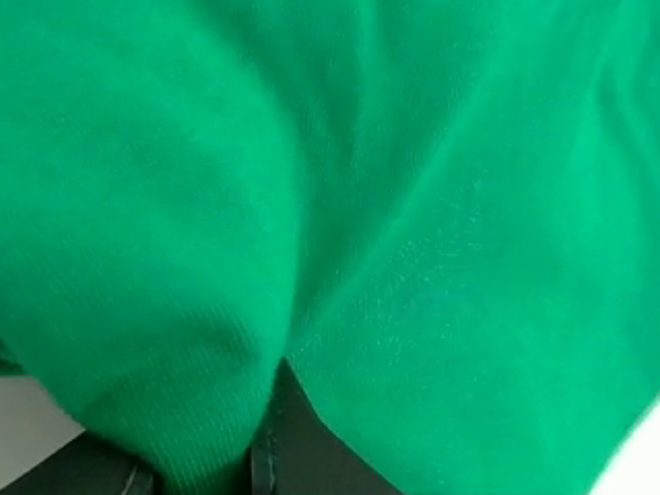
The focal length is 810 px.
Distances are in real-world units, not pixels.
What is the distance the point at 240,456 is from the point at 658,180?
21.9cm

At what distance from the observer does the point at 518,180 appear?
0.706 feet

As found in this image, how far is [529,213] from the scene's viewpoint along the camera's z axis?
0.222 meters

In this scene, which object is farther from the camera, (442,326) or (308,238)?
(442,326)

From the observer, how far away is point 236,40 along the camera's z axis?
5.19 inches

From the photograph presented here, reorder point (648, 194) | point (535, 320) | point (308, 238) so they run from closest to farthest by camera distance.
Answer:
point (308, 238)
point (535, 320)
point (648, 194)

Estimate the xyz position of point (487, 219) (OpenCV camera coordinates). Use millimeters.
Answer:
(39, -7, 210)

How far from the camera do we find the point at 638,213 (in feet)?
0.892

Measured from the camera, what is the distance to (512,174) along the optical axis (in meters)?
0.212

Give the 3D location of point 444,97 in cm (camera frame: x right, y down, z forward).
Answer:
(2.4, -3.1, 17.6)

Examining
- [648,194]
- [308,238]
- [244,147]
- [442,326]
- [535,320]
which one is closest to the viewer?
[244,147]

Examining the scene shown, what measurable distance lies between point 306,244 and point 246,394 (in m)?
0.051

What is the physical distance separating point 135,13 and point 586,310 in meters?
0.185

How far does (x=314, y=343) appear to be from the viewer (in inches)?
6.76

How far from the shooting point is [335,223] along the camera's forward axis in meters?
0.162

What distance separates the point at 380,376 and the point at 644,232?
13.1 centimetres

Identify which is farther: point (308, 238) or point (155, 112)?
point (308, 238)

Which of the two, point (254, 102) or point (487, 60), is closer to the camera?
point (254, 102)

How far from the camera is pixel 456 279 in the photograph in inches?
8.10

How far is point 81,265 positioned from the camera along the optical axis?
10.3 cm

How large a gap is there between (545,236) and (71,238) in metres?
0.159

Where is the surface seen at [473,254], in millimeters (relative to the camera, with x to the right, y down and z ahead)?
(36, 2, 209)

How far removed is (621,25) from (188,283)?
0.179 metres
